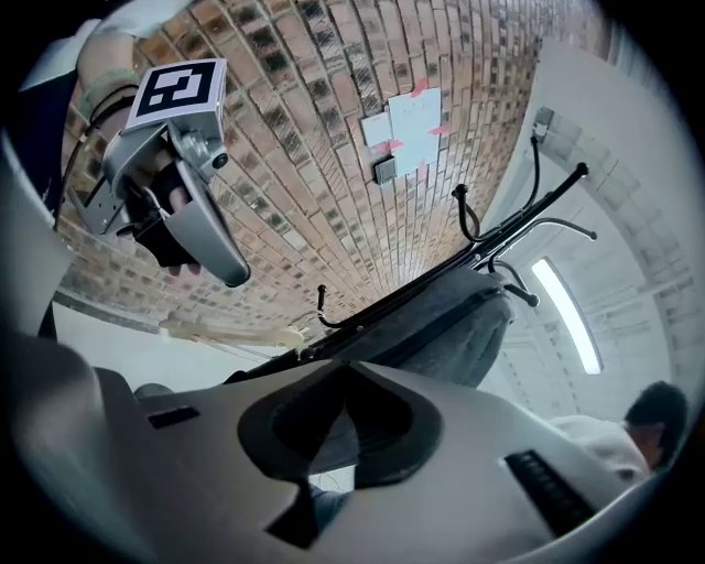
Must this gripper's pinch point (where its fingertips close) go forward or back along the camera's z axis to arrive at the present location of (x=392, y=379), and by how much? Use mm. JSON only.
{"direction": "back", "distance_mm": 29}

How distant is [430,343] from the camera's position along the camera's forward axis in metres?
0.12

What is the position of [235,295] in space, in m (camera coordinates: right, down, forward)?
(-0.566, 0.080, 0.730)

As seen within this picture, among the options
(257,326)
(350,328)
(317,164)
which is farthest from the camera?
(257,326)

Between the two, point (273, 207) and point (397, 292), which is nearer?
point (397, 292)

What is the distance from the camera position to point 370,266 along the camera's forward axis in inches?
42.06

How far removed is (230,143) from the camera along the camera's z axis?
27.7 cm

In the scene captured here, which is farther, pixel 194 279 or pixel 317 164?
pixel 194 279

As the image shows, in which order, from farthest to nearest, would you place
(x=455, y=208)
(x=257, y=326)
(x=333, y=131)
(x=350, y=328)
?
(x=257, y=326)
(x=455, y=208)
(x=333, y=131)
(x=350, y=328)

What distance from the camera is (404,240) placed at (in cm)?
98.6

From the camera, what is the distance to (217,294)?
2.190 feet

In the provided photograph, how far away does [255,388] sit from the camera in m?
0.06

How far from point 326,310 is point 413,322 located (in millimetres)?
1270

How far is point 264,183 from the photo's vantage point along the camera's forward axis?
40.5 centimetres

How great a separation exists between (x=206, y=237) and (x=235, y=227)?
19.14 inches

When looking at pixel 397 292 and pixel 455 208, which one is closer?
pixel 397 292

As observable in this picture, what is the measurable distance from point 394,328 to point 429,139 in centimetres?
69.4

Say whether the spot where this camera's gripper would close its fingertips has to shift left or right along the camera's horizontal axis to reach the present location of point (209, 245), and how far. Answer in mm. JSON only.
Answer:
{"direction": "left", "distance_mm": 91}

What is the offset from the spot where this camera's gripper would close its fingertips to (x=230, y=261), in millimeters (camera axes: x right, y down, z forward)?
(-83, -67, 4)

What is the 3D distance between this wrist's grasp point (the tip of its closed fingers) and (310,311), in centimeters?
118.5

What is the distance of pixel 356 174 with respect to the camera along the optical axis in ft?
1.66

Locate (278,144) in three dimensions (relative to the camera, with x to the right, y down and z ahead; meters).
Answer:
(-0.181, -0.343, 0.335)

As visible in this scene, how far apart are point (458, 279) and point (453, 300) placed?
0.104 ft

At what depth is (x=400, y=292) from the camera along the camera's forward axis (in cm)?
28.9

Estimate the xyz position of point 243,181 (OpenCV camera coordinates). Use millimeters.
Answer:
(-287, -269, 370)

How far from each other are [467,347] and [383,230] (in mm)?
779

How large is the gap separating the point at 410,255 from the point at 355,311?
850mm
